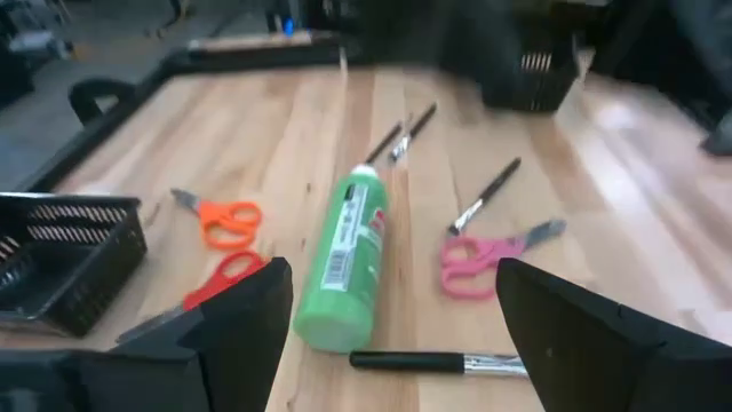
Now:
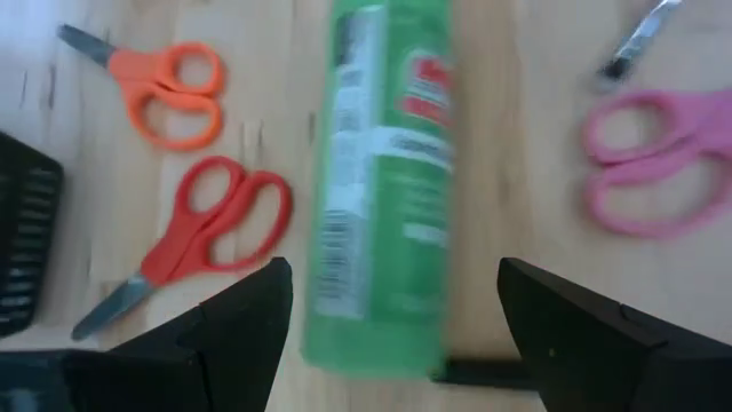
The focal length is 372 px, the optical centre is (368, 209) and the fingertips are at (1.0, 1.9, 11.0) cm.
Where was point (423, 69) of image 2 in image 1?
[378, 214]
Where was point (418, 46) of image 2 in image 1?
[379, 206]
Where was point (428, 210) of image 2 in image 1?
[375, 262]
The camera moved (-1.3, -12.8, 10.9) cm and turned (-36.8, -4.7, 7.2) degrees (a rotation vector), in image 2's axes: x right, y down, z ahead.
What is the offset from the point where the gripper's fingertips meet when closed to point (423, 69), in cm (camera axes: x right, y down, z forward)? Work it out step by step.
Same point in image 1: (378, 214)
Lens distortion: small
Without the rotation = (378, 214) rotated by (36.8, 4.7, -7.2) degrees = (398, -66)
Shift in y = -66 - 69 = -135 px
Pixels from centre = -66 - 209 = -275 px
Depth = (focal length * move down - pixels from centre * move ahead) / shift = (372 * (-12.8) - (-275) * 10.9) / (-135) = (-4761.6 - (-2997.5)) / (-135) = -1764.1 / (-135) = 13.1 cm
Right of the camera = (x - centre x) * depth / focal length = (423 - 368) * 13.1 / 372 = 1.9 cm
Down from the camera = (y - centre y) * depth / focal length = (69 - 209) * 13.1 / 372 = -4.9 cm
From the fingertips = (right, down, depth) - fingertips = (1.9, -4.9, 13.1) - (1.0, 1.9, 11.0) = (0.9, -6.8, 2.1) cm
Between the fingers? no
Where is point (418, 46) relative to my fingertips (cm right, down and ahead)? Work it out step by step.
Same point in image 1: (379, 206)
Lens distortion: small
Without the rotation = (379, 206) rotated by (36.8, 4.7, -7.2) degrees = (399, -79)
Shift in y = -79 - 46 = -125 px
Pixels from centre = -79 - 209 = -288 px
Depth = (focal length * move down - pixels from centre * move ahead) / shift = (372 * (-12.8) - (-288) * 10.9) / (-125) = (-4761.6 - (-3139.2)) / (-125) = -1622.4 / (-125) = 13.0 cm
Right of the camera = (x - centre x) * depth / focal length = (418 - 368) * 13.0 / 372 = 1.7 cm
Down from the camera = (y - centre y) * depth / focal length = (46 - 209) * 13.0 / 372 = -5.7 cm
From the fingertips = (right, down, depth) - fingertips = (1.7, -5.7, 13.0) - (1.0, 1.9, 11.0) = (0.7, -7.6, 2.0) cm
Between the fingers? no
